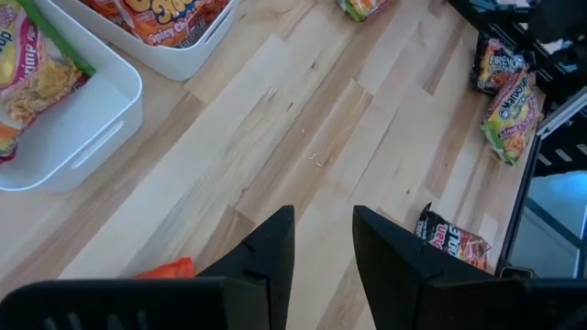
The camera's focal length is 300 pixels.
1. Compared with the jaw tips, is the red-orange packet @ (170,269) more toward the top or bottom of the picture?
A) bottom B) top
A) bottom
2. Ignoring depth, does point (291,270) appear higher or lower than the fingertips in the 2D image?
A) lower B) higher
A) lower
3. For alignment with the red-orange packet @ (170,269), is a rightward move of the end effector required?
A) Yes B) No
B) No
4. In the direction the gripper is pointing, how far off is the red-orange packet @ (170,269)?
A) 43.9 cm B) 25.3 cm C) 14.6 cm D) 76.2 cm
C) 14.6 cm
